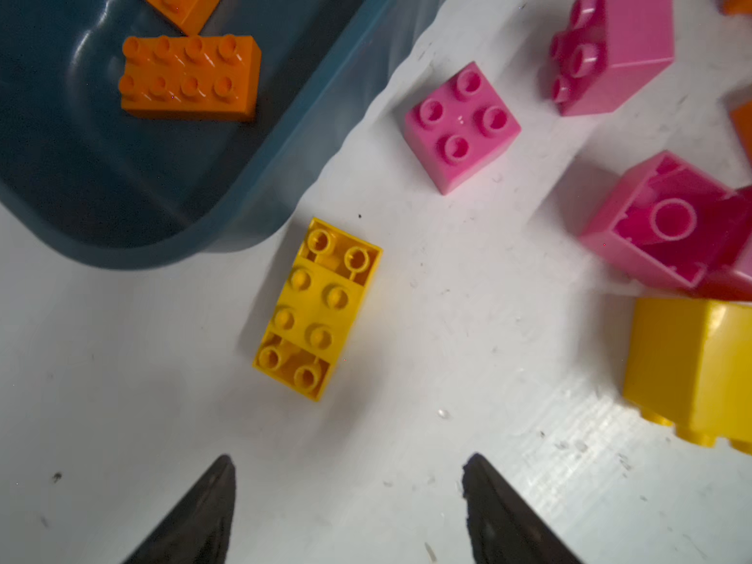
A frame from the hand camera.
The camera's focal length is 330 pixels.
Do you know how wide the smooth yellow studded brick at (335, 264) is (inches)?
About 1.2 in
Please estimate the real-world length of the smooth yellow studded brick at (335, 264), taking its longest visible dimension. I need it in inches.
About 2.5 in
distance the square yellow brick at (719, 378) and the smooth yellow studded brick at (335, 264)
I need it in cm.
About 12.7 cm
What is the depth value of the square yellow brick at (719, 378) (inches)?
About 3.9 in
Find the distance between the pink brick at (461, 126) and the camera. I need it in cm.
About 12.3 cm
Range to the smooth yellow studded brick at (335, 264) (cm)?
About 13.5 cm
